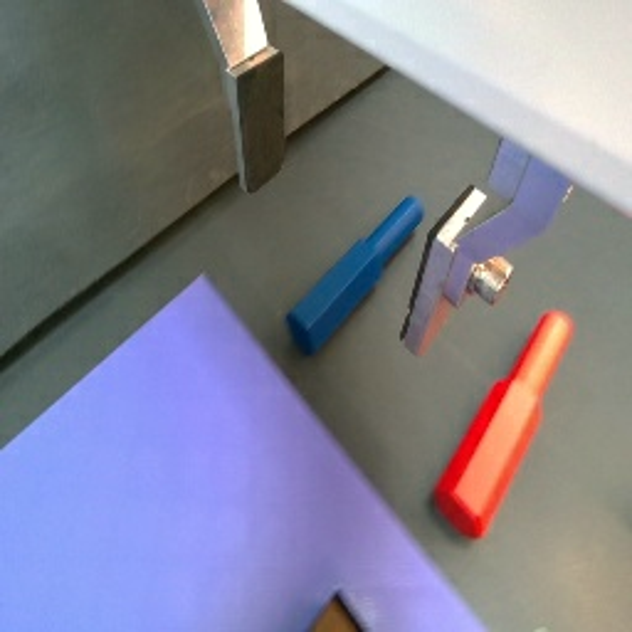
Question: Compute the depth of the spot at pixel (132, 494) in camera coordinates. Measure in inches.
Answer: Around 4.7 inches.

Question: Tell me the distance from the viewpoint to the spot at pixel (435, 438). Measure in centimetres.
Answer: Around 18.6 centimetres.

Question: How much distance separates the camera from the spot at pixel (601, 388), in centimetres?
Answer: Around 19.9 centimetres.

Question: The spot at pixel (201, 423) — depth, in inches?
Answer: Around 5.2 inches.

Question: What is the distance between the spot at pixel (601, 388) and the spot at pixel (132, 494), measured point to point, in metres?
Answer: Around 0.222 metres.

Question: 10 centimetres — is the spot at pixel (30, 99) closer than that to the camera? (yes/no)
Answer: No.

